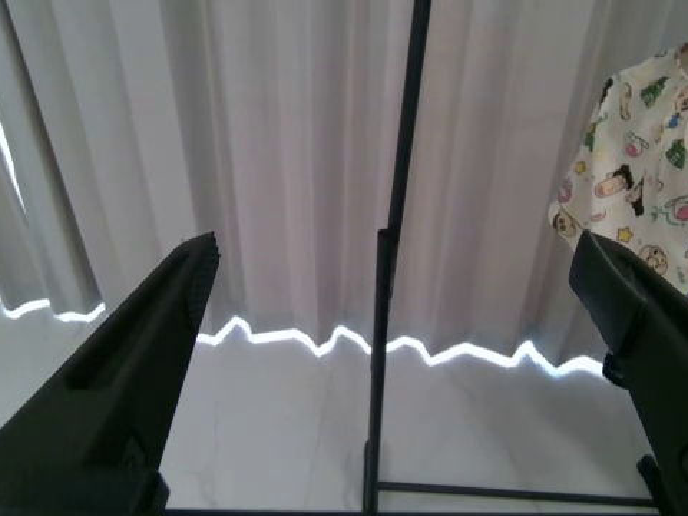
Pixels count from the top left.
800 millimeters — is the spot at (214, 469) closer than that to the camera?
nope
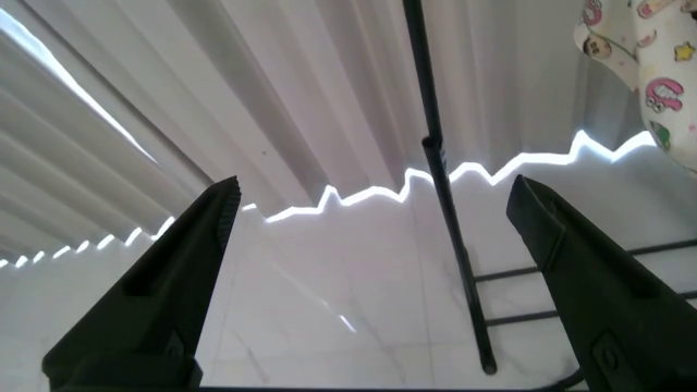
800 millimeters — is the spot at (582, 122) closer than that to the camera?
nope
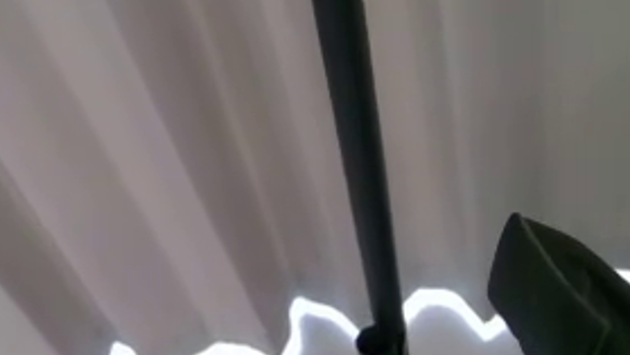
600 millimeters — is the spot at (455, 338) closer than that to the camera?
nope
